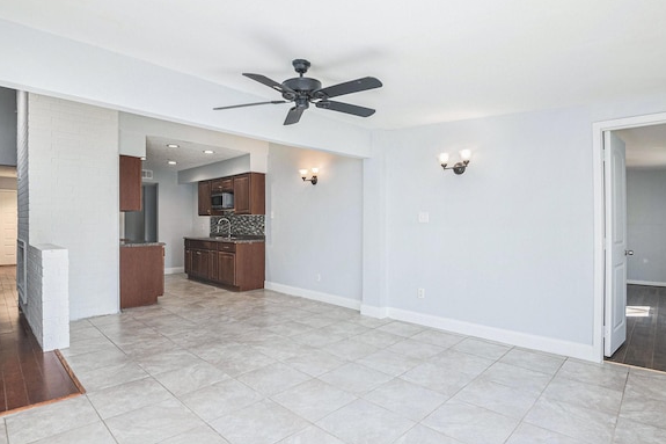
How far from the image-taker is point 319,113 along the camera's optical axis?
13.8 ft

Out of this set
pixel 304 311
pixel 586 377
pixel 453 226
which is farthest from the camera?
pixel 304 311

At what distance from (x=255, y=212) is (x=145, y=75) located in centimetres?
420

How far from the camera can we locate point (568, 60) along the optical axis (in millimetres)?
2698

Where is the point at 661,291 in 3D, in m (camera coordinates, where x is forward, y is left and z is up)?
(6.98, -5.83, -1.23)

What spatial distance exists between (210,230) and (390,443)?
24.8 feet

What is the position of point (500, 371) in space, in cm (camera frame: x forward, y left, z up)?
(327, -140, -125)

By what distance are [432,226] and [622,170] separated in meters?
1.97

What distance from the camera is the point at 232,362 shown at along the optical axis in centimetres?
339

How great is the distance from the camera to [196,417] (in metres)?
2.44

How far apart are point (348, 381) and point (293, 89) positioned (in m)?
2.21

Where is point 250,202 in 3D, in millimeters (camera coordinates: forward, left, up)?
(6905, 1461, 350)

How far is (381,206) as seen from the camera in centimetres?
496

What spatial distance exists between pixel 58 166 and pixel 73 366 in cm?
257

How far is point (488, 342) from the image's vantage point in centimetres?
404

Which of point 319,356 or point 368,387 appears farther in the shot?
point 319,356

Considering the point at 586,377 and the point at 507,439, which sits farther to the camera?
the point at 586,377

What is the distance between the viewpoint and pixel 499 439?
2268 mm

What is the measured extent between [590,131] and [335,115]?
245cm

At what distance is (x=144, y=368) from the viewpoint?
3.23 metres

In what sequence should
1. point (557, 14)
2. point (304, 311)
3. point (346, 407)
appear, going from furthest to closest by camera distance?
point (304, 311)
point (346, 407)
point (557, 14)

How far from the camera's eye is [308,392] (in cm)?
283

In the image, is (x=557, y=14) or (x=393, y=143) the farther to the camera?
(x=393, y=143)
